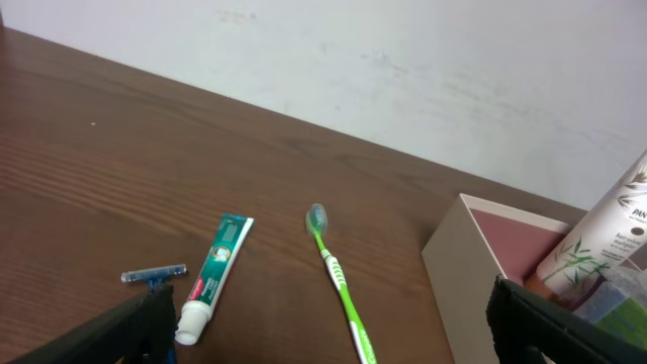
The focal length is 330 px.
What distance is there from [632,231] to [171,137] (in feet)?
1.75

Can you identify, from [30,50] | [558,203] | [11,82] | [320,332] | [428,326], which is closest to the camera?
[320,332]

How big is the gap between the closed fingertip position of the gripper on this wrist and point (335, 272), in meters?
0.22

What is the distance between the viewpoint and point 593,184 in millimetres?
648

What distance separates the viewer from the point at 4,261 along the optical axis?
0.790ft

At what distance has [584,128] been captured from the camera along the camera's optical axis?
58.9 cm

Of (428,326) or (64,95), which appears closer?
(428,326)

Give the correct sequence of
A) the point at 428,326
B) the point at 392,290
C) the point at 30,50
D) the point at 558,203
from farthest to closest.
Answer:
the point at 558,203 → the point at 30,50 → the point at 392,290 → the point at 428,326

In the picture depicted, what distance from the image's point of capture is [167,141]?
1.409ft

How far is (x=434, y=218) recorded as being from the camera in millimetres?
470

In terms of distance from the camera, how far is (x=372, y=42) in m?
0.54

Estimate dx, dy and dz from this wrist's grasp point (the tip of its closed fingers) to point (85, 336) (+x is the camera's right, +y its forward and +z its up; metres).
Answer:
(-0.047, -0.031, 0.003)

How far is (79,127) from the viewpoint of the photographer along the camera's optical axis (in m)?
0.40

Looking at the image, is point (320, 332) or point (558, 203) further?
point (558, 203)

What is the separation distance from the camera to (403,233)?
1.378 ft

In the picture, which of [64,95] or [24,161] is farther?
[64,95]

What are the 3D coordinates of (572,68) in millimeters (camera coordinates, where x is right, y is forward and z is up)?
(408, 537, 189)

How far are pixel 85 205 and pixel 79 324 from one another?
0.413 feet

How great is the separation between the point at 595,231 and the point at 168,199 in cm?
44.2

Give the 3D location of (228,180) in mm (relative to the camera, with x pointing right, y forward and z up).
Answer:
(-118, 401, 3)

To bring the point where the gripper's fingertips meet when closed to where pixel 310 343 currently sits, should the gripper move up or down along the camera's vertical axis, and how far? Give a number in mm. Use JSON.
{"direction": "down", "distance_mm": 94}

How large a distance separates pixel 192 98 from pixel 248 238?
33.3 cm

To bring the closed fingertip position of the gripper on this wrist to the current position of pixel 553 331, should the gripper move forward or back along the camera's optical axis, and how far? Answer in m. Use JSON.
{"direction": "back", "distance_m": 0.030}

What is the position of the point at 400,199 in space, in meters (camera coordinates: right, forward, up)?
(0.110, 0.485, -0.025)

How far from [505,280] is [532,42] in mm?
575

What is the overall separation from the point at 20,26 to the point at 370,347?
753 millimetres

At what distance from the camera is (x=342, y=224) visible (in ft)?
1.30
